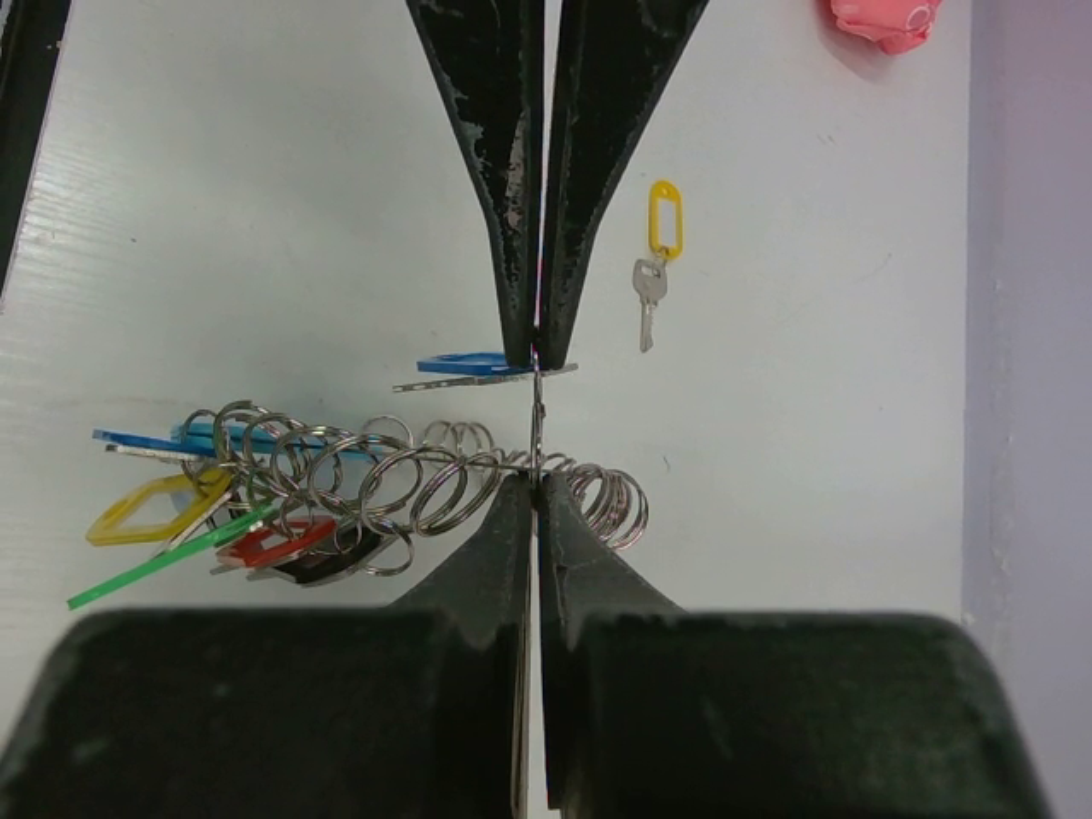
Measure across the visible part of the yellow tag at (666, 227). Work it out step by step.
True size: about 4.7 cm
Opposite edges: (666, 181), (666, 258)
Size in pixels = 258 - 181 = 77 px
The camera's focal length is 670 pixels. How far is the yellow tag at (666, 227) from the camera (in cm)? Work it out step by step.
Distance = focal length * true size / size in pixels = 670 * 4.7 / 77 = 40.9 cm
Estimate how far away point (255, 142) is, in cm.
25.8
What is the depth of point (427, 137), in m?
0.302
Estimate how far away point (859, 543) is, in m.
0.499
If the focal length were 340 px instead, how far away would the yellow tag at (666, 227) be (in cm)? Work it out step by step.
Distance = focal length * true size / size in pixels = 340 * 4.7 / 77 = 20.8 cm
